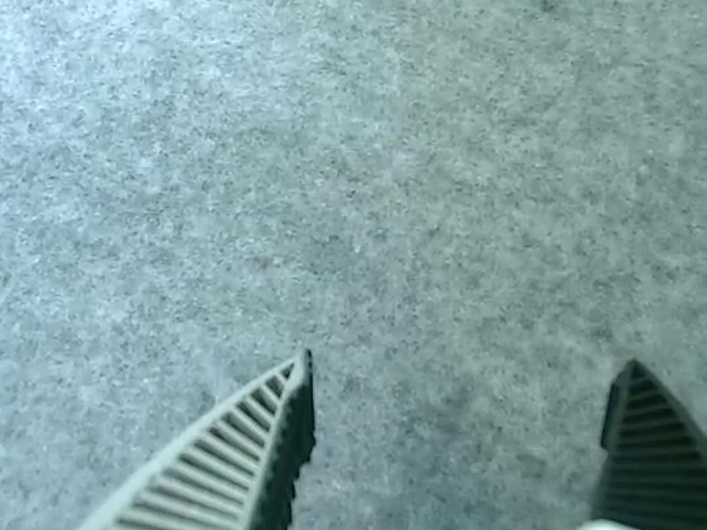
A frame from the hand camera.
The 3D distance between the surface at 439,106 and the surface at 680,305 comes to 4.2 in.
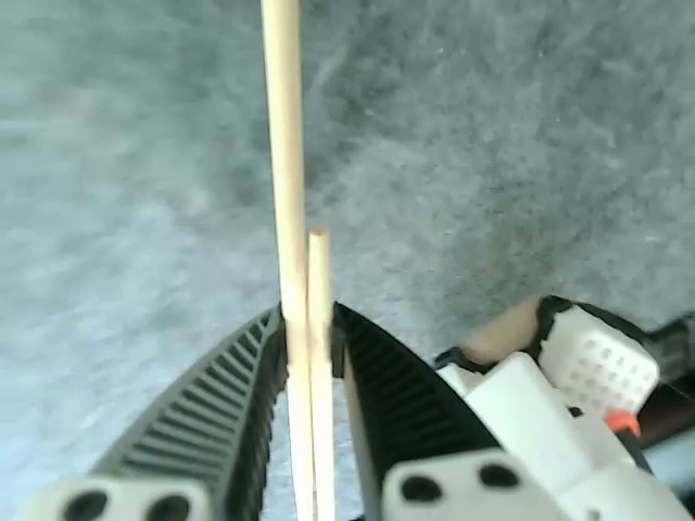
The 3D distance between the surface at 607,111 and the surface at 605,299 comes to 3.2 in.
